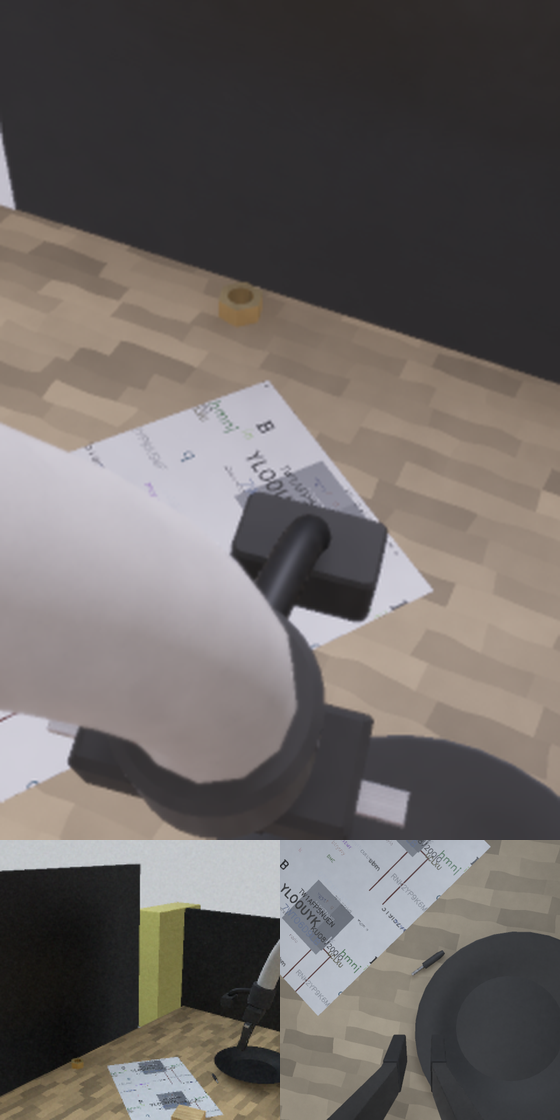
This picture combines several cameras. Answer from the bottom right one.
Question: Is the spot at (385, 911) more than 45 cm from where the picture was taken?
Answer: no

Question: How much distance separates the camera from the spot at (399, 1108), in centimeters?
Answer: Depth: 21.5 cm.

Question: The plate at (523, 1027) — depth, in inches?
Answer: Roughly 7.5 in.

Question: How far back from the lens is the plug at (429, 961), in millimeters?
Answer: Estimated at 199 mm.

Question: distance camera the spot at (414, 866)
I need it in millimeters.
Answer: Somewhere near 207 mm.

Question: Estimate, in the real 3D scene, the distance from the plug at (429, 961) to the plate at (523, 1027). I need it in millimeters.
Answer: approx 134 mm

